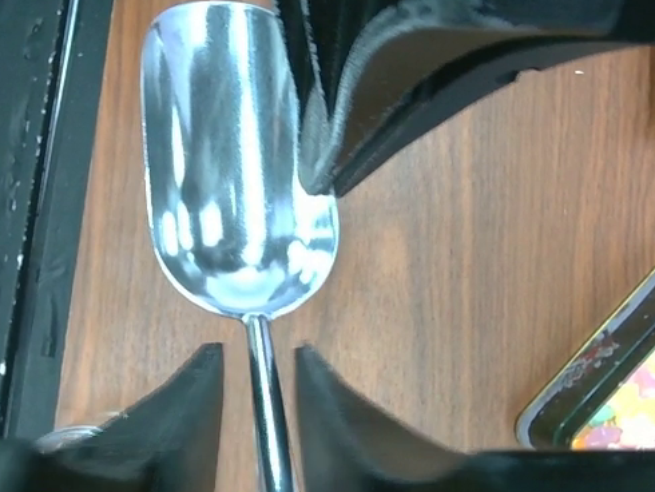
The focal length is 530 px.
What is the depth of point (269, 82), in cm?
16.3
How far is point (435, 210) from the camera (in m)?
0.32
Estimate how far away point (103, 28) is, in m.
0.33
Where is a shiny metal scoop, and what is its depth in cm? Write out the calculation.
Position in the image: (245, 242)
Endpoints: (194, 301), (335, 256)
Apparent size = √((335 − 194)² + (301 − 256)²) = 148 px
True size ≈ 4.5 cm
Depth = focal length × true size ÷ apparent size = 530 × 4.5 ÷ 148 = 16.1 cm
